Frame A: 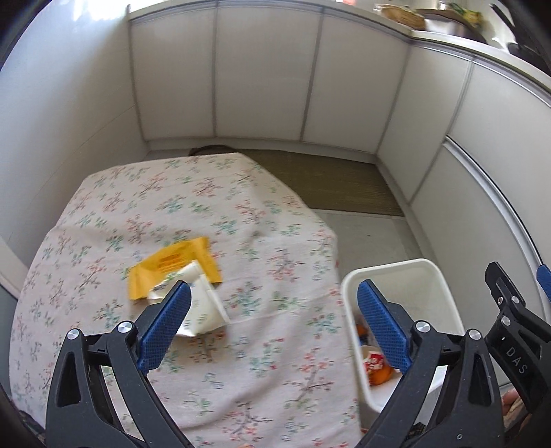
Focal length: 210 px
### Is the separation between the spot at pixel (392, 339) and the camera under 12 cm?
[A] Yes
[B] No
A

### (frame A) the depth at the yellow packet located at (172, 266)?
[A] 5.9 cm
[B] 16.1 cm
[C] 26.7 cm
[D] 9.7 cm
C

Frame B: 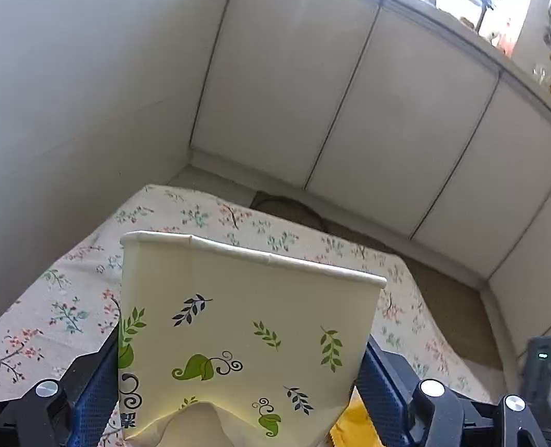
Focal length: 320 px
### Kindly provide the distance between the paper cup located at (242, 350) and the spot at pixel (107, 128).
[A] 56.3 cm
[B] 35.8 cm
A

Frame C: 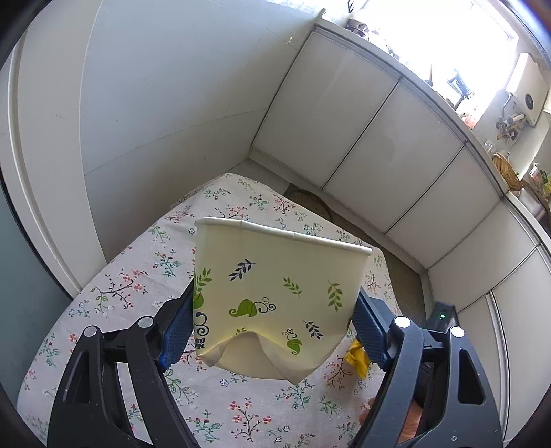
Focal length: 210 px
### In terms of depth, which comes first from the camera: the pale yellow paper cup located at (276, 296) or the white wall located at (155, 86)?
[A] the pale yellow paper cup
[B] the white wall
A

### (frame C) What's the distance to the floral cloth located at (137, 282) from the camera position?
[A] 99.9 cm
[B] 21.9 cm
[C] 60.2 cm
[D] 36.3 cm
B

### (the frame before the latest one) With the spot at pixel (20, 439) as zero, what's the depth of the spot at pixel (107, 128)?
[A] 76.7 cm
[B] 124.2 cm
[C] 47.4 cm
C

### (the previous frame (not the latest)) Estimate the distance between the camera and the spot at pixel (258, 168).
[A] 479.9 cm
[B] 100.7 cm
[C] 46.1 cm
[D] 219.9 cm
B

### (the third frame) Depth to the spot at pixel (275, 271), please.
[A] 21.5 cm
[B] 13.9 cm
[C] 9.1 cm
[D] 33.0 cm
C

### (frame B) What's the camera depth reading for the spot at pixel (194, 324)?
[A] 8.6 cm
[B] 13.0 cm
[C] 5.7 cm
A

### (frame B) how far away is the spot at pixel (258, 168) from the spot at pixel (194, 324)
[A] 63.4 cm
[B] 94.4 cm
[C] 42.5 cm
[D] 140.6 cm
B

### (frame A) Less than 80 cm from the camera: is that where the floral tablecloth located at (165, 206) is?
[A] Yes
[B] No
A

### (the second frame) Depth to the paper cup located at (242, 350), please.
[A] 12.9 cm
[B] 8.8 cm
B

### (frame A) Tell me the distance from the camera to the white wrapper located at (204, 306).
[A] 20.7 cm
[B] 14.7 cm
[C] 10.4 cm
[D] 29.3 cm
A

